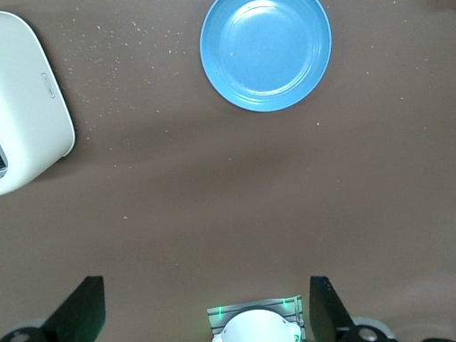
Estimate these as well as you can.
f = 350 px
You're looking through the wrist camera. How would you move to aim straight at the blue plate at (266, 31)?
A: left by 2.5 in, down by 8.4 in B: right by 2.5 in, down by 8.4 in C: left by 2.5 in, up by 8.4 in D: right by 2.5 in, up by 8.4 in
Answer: D
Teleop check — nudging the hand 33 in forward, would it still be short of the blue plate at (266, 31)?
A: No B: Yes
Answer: A
